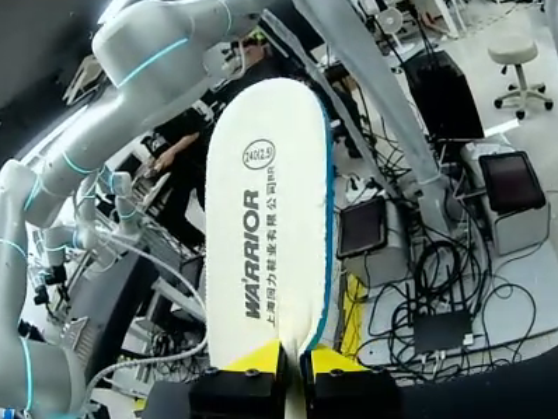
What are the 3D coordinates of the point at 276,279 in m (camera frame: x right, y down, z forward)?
(-0.001, 0.028, 0.115)

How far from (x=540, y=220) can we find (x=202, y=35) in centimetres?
105.5

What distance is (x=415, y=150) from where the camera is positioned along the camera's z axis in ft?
2.74

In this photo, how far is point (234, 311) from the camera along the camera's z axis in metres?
0.13

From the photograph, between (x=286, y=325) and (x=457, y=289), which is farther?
(x=457, y=289)

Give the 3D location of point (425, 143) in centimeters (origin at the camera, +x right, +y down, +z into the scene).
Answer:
(45.2, -21.5, 83.1)

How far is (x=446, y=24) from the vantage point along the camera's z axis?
2.99 meters

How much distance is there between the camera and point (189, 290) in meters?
1.62

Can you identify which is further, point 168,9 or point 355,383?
point 168,9

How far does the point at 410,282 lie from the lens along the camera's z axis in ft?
3.35

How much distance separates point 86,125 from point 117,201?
1.33 m

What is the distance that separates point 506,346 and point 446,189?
1.932 ft

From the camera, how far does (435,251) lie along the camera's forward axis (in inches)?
40.26

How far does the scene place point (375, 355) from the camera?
93.2 centimetres

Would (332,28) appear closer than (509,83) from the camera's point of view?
Yes

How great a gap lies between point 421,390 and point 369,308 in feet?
2.94

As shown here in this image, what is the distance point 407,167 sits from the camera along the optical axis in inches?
45.40

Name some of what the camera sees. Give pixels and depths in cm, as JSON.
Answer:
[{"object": "insole", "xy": [265, 215], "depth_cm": 12.2}]
